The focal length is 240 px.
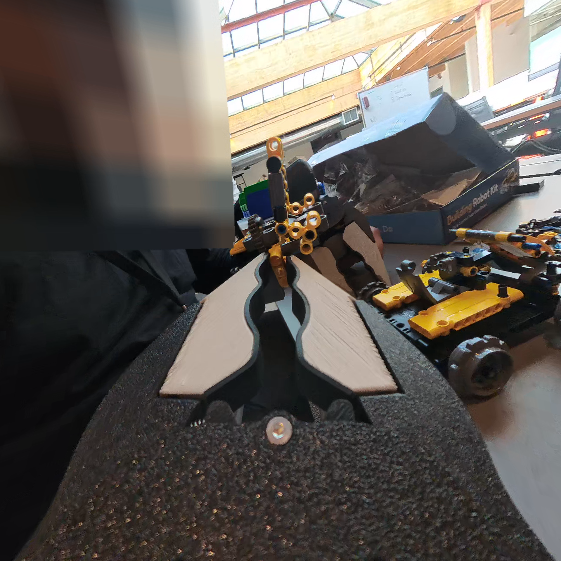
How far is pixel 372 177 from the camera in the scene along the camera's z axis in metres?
0.519

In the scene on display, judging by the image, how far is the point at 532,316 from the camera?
0.524 ft

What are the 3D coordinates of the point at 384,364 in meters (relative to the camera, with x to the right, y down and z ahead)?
(0.032, 0.025, 0.071)

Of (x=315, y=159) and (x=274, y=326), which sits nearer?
(x=274, y=326)

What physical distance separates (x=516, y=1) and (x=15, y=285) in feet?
27.076

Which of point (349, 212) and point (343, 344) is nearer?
point (343, 344)

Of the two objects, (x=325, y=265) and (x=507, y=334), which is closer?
(x=507, y=334)

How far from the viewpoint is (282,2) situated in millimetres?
4503

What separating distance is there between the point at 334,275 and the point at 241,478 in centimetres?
24.8

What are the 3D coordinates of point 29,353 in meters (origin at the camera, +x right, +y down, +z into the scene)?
(-0.210, 0.062, 0.197)

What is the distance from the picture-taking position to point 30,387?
193 mm

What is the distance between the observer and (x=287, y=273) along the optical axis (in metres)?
0.138

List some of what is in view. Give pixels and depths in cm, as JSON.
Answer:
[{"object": "dark blue box", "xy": [425, 182], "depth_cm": 43.5}]

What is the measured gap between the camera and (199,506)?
41 mm

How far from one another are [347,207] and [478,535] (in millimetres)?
304

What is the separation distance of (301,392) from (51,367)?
9.80 inches

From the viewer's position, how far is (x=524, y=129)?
1628mm

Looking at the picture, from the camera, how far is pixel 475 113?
356.3cm
